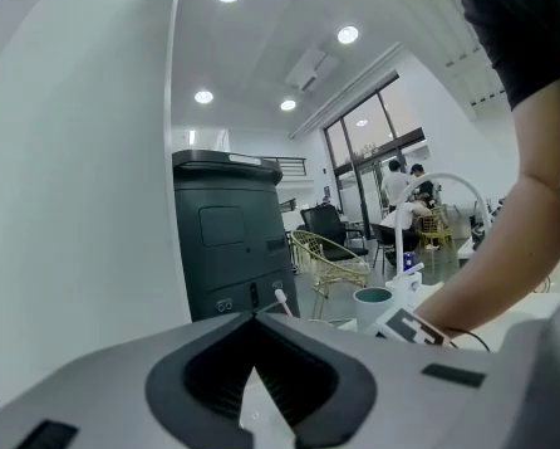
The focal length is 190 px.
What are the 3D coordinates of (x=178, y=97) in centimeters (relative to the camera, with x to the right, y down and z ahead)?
(-266.1, -354.1, 414.7)

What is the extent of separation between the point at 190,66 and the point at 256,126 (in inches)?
128.68

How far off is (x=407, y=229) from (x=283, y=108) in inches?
211.77

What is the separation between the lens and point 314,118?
6016 mm

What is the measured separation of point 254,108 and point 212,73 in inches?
74.88

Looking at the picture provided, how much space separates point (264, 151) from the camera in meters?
6.421

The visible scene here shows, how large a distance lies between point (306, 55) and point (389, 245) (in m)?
4.651

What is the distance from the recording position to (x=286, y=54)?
3.793m

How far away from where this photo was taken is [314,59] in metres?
3.956

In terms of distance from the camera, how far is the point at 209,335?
0.077m

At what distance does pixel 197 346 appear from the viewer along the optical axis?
0.213 ft

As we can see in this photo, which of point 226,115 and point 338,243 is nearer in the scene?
point 338,243

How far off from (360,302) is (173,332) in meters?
0.377

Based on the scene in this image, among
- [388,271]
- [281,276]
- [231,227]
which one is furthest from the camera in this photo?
[388,271]

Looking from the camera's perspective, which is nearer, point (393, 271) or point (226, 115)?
point (393, 271)

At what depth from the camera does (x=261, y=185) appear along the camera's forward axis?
71.5cm

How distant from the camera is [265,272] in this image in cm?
66.9

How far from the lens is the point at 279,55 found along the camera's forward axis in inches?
149.40

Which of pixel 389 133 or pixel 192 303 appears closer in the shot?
pixel 192 303

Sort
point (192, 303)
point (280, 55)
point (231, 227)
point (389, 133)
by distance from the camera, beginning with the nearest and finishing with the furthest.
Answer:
point (192, 303)
point (231, 227)
point (280, 55)
point (389, 133)

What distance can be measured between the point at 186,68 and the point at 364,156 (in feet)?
17.933

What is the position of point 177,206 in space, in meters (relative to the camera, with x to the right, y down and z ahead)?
(-0.291, -0.051, 0.491)

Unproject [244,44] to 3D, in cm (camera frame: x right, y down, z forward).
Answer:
(-64.1, -407.8, 326.9)
